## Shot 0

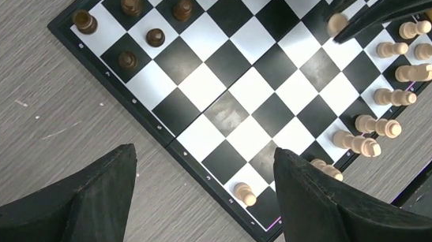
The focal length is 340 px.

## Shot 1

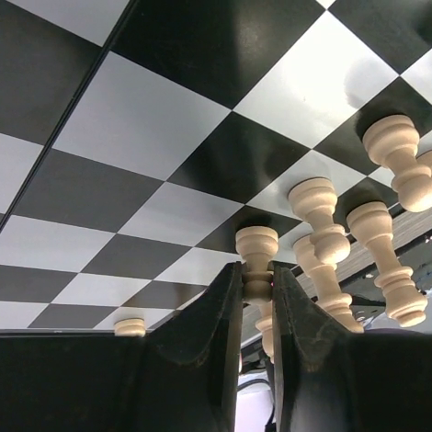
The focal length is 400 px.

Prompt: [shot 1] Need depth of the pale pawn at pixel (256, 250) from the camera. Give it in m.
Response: I'd say 0.151 m.

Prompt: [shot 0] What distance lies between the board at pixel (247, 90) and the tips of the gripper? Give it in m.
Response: Estimated at 0.173 m.

